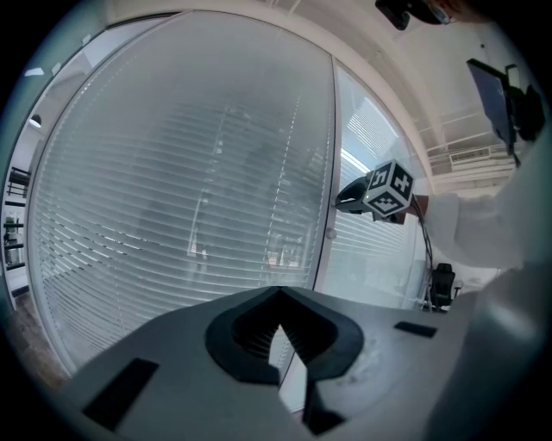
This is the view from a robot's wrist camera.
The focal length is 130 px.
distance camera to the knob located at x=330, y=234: 39 centimetres
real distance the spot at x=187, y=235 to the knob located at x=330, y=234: 39 centimetres
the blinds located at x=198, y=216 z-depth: 27 centimetres
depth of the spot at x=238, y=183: 31 centimetres
